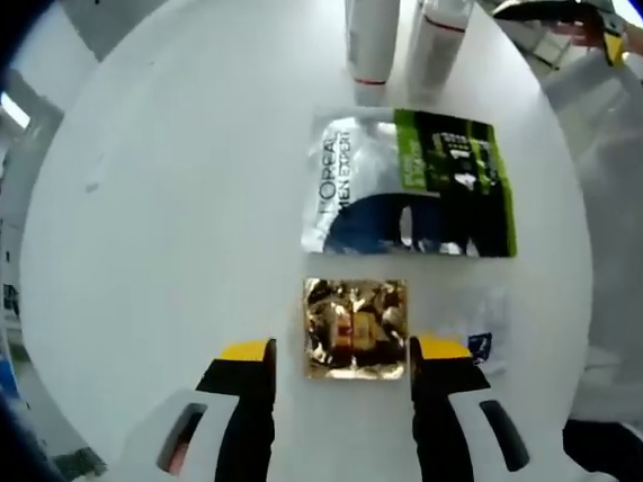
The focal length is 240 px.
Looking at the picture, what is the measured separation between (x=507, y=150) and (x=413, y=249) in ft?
0.447

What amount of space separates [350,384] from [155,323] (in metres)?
0.154

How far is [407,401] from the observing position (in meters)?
0.123

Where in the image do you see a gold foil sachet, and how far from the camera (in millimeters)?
(356, 327), 136 millimeters

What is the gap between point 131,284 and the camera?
0.520 ft

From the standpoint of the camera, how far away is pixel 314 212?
0.500 feet

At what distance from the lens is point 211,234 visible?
15.9 cm

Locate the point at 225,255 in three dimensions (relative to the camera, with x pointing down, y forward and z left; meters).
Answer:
(0.010, 0.154, 0.066)

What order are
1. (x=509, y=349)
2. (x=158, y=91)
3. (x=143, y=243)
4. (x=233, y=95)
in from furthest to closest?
1. (x=158, y=91)
2. (x=233, y=95)
3. (x=143, y=243)
4. (x=509, y=349)

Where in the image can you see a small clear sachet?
[478, 345]

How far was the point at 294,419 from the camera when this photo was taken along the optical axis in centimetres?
12.7

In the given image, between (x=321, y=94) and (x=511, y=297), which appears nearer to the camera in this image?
(x=511, y=297)

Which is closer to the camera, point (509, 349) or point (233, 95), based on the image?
point (509, 349)

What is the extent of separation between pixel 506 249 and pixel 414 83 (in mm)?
147

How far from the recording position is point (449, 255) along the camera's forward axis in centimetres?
13.9

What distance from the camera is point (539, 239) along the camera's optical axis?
134 millimetres

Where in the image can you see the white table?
(176,208)

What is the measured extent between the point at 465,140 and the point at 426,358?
0.164m

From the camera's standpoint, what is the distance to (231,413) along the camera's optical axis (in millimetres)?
57

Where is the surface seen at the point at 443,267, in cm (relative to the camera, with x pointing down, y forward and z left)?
(1.7, 13.9, -7.8)
